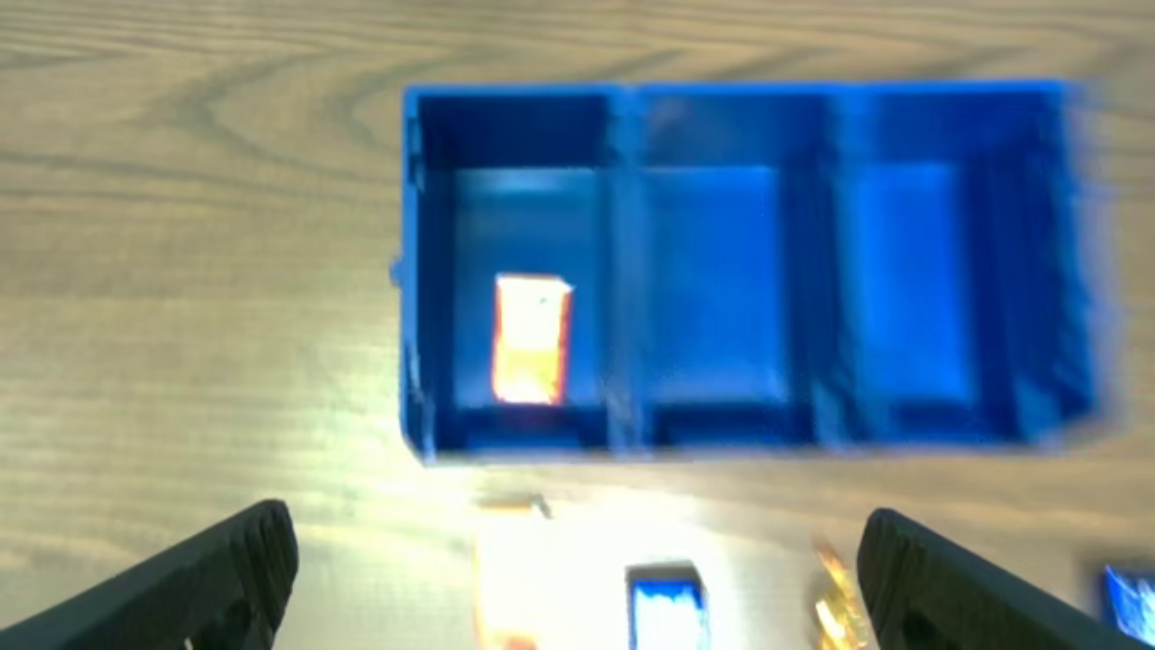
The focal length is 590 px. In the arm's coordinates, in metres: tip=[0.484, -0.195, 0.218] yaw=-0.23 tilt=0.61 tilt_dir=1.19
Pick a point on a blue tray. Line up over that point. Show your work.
Blue tray: pixel (807, 241)
Spot straight below the gripper: (549, 453)
Gap right in the picture ≈ 0.128 m
Gap up in the picture ≈ 0.108 m
Picture right, in the arm's axes = (cos(yaw), sin(yaw)) = (cos(-0.23), sin(-0.23)) = (0.974, -0.228)
Picture up, in the arm's axes = (-sin(yaw), cos(yaw)) = (0.228, 0.974)
Move = gap right × picture right + gap up × picture up = 0.128 × (0.974, -0.228) + 0.108 × (0.228, 0.974) = (0.149, 0.076) m
Goal = tip + move = (0.484, -0.195) + (0.149, 0.076) = (0.633, -0.119) m
Length of the move = √(0.149² + 0.076²) = 0.167 m
Lined up already (within 0.02 m)? 0.167 ≥ 0.02, so no
